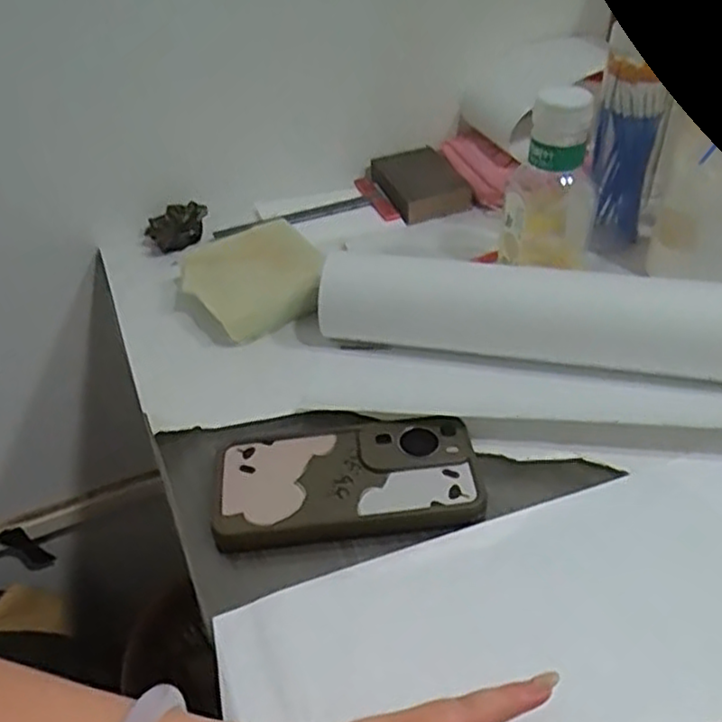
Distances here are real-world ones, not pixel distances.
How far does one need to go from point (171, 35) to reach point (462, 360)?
0.964 ft

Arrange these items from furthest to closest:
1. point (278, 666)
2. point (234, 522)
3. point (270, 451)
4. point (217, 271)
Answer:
point (217, 271) > point (270, 451) > point (234, 522) > point (278, 666)

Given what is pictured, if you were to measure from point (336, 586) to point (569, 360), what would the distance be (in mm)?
243

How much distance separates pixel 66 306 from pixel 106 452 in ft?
0.619

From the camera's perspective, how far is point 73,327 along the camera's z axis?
2.420 ft

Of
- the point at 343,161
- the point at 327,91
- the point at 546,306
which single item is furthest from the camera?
the point at 343,161

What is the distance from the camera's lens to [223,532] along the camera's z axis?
40.9 cm

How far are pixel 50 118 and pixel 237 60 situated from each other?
15.9 centimetres

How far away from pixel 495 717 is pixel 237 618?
0.142 metres

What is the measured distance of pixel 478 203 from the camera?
2.282 feet

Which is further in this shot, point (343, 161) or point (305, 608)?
point (343, 161)

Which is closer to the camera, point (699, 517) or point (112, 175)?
point (699, 517)

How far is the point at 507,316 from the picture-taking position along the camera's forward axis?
519 mm

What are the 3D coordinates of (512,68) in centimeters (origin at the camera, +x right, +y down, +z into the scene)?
(15.7, -30.4, 74.3)

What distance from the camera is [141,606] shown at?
2.953ft

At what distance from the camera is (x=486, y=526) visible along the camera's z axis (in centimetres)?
41.8

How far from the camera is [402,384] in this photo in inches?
21.07

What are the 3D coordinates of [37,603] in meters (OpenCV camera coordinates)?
(-0.381, 0.285, 0.844)

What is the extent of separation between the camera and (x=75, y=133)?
469 mm

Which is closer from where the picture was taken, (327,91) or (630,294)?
(630,294)

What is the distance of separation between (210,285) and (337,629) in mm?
290

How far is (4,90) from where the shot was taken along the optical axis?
1.202 feet

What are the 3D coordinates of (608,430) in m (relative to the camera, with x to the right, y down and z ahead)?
(0.159, 0.045, 0.461)
